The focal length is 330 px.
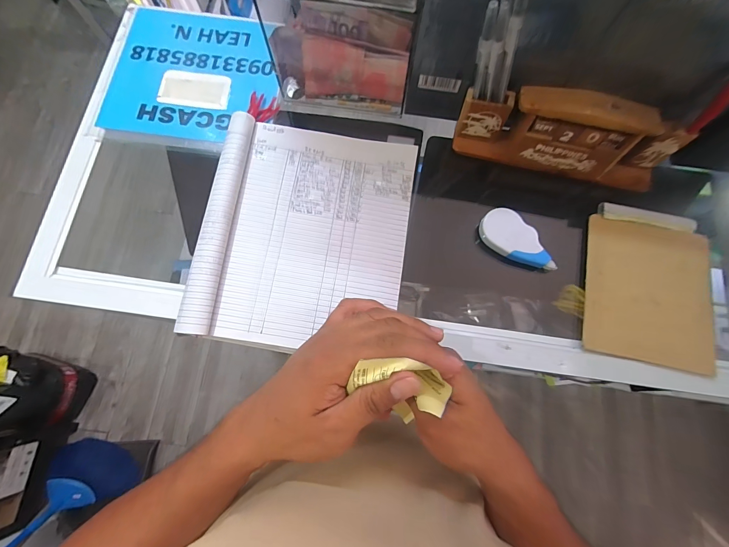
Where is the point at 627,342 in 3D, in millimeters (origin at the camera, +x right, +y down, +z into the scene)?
(272, 72, 344)

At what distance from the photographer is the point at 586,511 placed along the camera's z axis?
123.6cm

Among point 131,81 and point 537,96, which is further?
point 131,81

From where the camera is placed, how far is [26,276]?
35.4 cm

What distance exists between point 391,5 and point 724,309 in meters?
0.511

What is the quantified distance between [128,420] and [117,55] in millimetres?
1301

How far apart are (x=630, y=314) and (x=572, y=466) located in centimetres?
125.8

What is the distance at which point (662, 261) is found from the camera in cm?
36.7

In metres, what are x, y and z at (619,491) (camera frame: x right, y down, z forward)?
(0.960, 0.819, 1.249)

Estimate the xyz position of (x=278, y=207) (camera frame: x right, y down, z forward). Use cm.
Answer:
(-9.6, -7.3, 37.0)

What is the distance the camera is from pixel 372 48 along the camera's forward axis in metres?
0.336

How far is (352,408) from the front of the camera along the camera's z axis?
20.6cm

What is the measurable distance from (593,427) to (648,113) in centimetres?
134.9

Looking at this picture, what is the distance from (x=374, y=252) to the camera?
36.9 cm

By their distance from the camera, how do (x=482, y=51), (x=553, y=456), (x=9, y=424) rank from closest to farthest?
1. (x=482, y=51)
2. (x=9, y=424)
3. (x=553, y=456)

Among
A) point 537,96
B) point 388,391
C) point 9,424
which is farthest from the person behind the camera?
point 9,424

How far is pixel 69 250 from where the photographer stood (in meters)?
0.375

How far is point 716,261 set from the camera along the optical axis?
0.423 m

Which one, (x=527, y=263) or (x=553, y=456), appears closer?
(x=527, y=263)

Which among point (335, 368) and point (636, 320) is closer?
point (335, 368)

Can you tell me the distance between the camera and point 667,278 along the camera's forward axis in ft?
1.190

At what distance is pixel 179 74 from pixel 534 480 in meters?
0.581

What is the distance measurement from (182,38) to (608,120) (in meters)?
0.517
